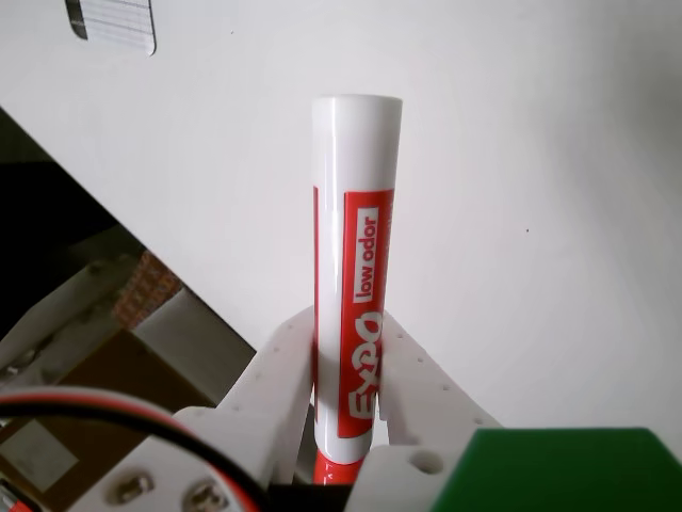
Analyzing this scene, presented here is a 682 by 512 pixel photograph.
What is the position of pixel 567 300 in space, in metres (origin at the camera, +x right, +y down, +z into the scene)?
(0.138, 0.024, 0.224)

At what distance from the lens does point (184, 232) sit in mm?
326

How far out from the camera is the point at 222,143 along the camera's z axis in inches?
10.05

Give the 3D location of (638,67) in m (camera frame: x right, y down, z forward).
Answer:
(0.125, -0.080, 0.151)

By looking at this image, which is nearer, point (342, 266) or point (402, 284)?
point (342, 266)

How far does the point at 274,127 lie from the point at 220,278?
0.552 ft

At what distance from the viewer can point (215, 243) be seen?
320mm

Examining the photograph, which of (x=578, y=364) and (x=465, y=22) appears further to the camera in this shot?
(x=578, y=364)

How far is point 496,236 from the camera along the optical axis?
0.218 meters

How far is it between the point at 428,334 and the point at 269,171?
17.1 cm

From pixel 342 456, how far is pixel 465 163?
0.513 feet

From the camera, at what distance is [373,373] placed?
0.356 feet

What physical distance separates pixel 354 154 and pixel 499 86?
5.08 inches

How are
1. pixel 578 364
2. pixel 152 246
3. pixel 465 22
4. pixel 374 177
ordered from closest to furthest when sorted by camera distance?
pixel 374 177 → pixel 465 22 → pixel 578 364 → pixel 152 246

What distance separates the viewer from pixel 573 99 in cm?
16.7

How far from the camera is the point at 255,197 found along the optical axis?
27.2 centimetres

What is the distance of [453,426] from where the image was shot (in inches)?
3.03
